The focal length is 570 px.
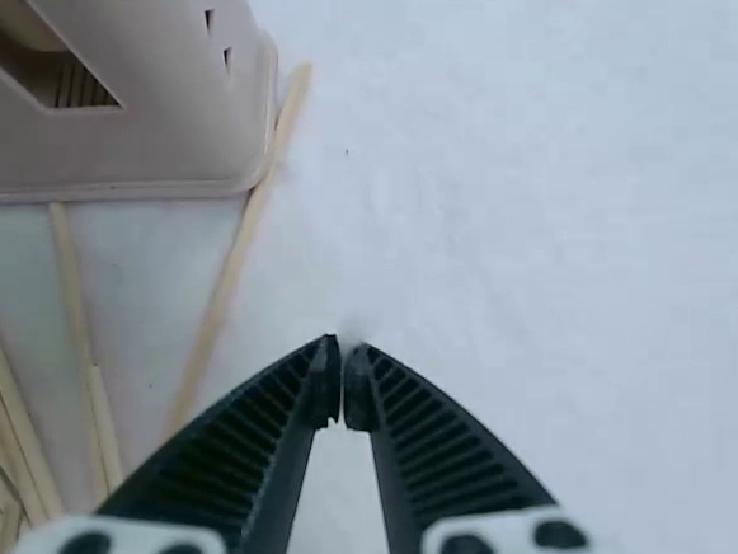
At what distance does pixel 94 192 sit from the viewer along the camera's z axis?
0.704 ft

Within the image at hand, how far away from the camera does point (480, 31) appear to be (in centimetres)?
22.7

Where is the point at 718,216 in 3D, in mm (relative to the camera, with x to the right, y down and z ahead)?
(125, -22, 205)

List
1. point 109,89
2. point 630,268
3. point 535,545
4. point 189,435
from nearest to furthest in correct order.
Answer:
point 535,545
point 189,435
point 109,89
point 630,268

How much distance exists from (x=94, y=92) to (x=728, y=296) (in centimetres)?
21.2

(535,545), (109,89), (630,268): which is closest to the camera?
(535,545)

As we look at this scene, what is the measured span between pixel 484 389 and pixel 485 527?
125 mm

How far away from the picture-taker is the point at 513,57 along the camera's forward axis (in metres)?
0.223

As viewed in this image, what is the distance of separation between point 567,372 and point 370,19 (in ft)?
0.511

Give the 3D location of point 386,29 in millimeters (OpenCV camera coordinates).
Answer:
(7, -98, 230)

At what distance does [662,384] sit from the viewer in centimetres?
19.5

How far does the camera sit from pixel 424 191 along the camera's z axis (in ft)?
0.706

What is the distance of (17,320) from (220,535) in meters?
0.177

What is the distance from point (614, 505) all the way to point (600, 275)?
7.8cm

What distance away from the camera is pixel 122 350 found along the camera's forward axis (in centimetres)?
21.1

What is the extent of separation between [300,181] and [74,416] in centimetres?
11.8

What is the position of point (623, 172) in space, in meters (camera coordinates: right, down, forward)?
(0.093, -0.039, 0.211)

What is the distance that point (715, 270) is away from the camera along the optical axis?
0.202 m

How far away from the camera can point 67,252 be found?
22.0 cm

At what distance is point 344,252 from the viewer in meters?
0.213

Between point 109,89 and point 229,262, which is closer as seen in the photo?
point 109,89

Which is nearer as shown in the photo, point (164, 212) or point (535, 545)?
point (535, 545)

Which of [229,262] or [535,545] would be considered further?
[229,262]
